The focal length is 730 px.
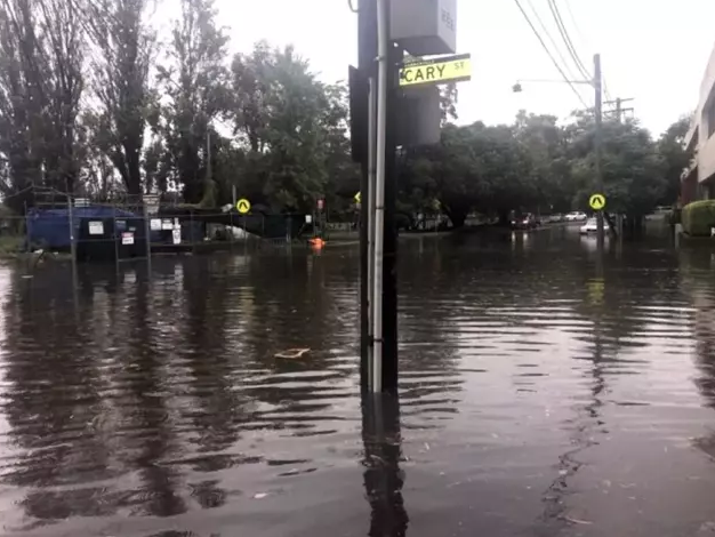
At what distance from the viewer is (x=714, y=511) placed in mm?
4058

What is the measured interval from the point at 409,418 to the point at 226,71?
42.2m

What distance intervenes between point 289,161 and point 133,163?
404 inches

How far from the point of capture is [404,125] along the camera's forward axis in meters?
5.78

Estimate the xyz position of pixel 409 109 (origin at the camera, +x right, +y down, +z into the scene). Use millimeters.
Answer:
(411, -1258, 5789)

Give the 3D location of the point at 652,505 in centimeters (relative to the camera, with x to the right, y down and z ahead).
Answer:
(167, 134, 414)

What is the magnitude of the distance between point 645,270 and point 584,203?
88.6ft

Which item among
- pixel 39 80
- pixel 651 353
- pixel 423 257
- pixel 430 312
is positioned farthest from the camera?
pixel 423 257

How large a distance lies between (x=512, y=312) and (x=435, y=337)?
274cm

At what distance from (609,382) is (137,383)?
4698mm

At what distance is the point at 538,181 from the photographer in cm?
6946

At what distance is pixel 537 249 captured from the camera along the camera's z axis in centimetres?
3124

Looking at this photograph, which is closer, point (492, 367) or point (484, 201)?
point (492, 367)

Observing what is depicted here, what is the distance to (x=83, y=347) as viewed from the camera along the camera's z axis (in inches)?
373

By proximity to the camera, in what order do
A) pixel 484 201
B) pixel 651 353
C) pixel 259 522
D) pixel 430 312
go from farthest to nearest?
pixel 484 201 → pixel 430 312 → pixel 651 353 → pixel 259 522

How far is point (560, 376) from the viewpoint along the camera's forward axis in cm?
742

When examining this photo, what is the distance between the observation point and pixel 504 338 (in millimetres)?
9677

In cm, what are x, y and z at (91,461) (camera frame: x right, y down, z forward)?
(-185, 134, 511)

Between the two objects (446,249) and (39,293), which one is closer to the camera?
(39,293)

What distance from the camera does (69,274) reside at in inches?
832

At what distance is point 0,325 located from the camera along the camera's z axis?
11.6 meters

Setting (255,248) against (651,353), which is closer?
(651,353)

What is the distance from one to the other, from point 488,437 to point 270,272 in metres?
16.3
